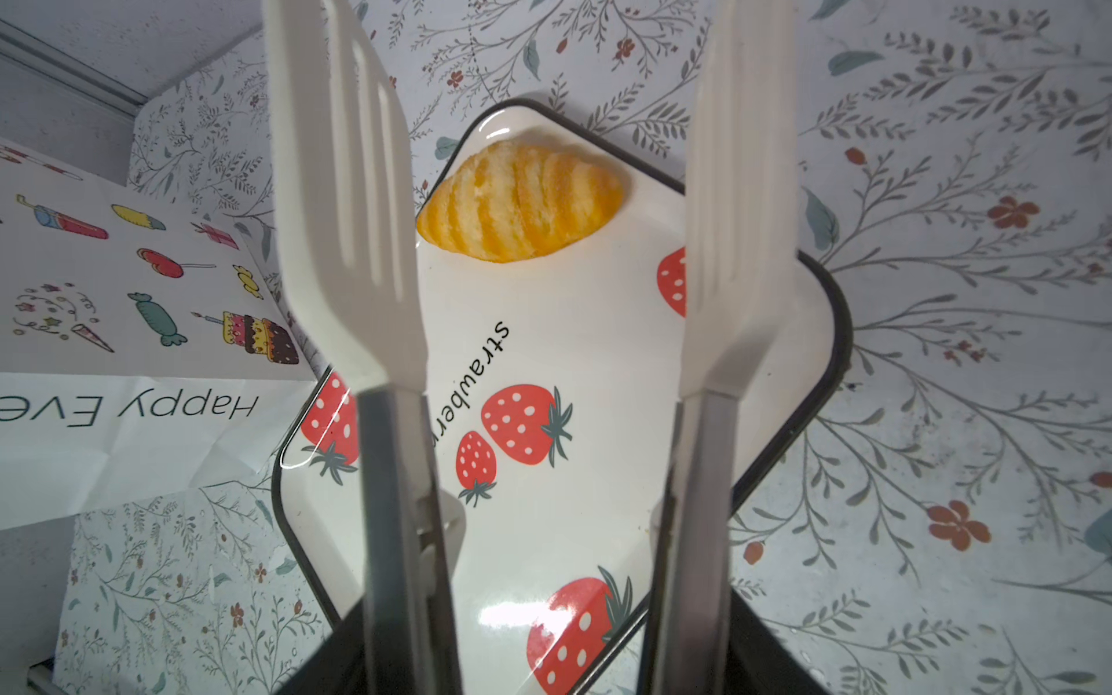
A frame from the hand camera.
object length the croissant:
11cm.
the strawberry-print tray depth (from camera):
24cm.
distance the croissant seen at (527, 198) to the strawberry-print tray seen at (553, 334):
8cm.
